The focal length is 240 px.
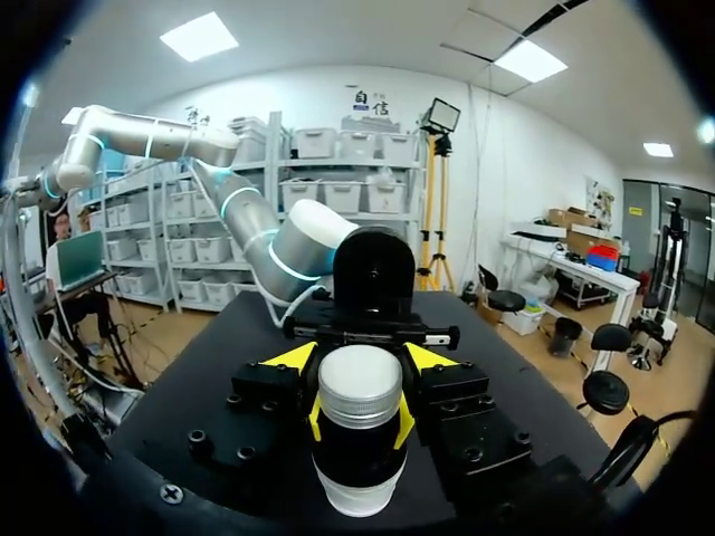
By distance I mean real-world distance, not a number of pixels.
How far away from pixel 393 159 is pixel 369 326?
1747mm

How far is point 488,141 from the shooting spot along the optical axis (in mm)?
2114

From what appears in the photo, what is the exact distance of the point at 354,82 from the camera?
187.8 cm

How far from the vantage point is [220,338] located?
42.4cm

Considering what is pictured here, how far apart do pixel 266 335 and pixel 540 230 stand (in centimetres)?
224.0

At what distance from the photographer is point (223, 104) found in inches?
71.10

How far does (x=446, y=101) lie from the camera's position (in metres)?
1.980

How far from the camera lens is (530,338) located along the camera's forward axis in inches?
66.59

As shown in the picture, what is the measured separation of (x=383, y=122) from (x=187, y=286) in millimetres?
2431

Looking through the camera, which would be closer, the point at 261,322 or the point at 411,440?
the point at 411,440

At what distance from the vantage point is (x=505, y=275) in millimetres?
2470

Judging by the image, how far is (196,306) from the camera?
5.678ft

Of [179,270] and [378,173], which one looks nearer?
[378,173]

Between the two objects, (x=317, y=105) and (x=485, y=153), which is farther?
(x=485, y=153)

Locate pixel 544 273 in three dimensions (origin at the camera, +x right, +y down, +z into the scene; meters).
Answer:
(2.291, 0.119, 2.322)

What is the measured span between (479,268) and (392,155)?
3.469 ft

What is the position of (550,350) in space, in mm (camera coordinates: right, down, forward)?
(1615, 746, 1448)

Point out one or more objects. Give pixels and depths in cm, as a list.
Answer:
- cap (361,385): 9.0 cm
